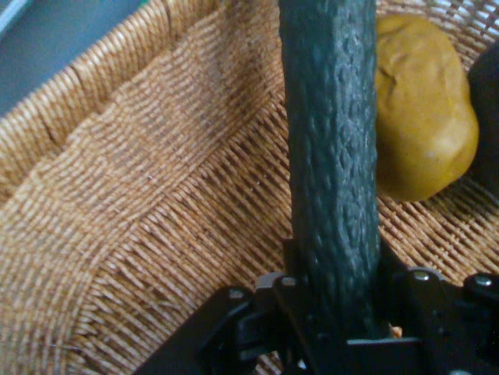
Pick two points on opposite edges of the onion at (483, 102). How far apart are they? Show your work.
Physical size ≈ 6.1 cm
Endpoints: (483, 52), (483, 183)
Size in pixels = 183 - 52 = 131 px
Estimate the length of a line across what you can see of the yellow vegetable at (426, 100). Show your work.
Physical size ≈ 8.4 cm
Endpoints: (425, 19), (428, 198)
Size in pixels = √((428 - 425)² + (198 - 19)²) = 179 px
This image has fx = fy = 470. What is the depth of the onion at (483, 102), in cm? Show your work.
Depth = focal length × physical size / size in pixels = 470 × 6.1 / 131 = 21.9 cm
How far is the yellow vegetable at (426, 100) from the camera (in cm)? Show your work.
Depth = focal length × physical size / size in pixels = 470 × 8.4 / 179 = 22.1 cm
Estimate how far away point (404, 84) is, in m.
0.20
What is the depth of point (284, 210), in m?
0.24
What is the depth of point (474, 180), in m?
0.26
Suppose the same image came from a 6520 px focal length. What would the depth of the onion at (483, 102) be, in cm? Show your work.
Depth = focal length × physical size / size in pixels = 6520 × 6.1 / 131 = 303.6 cm
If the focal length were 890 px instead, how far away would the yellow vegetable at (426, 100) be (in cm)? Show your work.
Depth = focal length × physical size / size in pixels = 890 × 8.4 / 179 = 41.8 cm
